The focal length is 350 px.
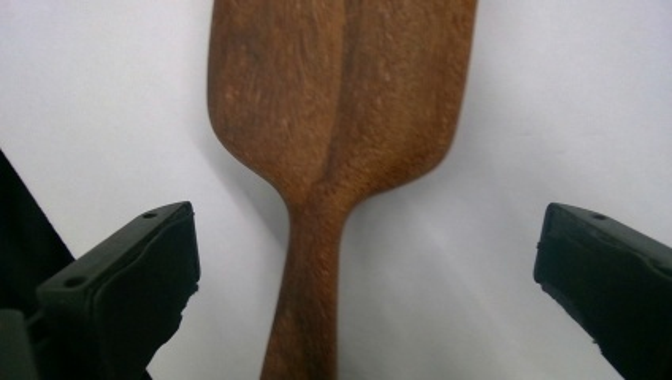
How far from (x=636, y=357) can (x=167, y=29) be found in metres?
0.180

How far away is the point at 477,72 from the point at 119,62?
0.491 ft

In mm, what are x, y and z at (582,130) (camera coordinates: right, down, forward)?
(99, -24, 137)

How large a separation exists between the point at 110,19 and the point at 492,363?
21.0 centimetres

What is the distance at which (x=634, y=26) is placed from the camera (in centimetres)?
13.9

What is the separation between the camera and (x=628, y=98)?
13.7 cm

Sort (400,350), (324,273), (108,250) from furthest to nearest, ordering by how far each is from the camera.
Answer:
(400,350) > (324,273) > (108,250)

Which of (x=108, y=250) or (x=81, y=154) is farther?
(x=81, y=154)

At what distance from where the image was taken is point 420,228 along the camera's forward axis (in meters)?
0.136

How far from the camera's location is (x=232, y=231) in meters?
0.140

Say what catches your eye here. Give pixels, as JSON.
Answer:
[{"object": "handle", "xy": [305, 315]}, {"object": "hairbrush", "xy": [341, 102]}]

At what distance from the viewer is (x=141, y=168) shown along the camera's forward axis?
14.2 centimetres

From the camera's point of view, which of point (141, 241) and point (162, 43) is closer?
point (141, 241)

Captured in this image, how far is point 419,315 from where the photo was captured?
0.439 feet

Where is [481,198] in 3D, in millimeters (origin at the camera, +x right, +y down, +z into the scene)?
(58, 4, 136)

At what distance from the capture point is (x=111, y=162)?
0.468ft

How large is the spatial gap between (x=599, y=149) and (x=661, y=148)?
0.077 feet

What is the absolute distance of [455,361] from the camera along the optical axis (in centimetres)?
13.2
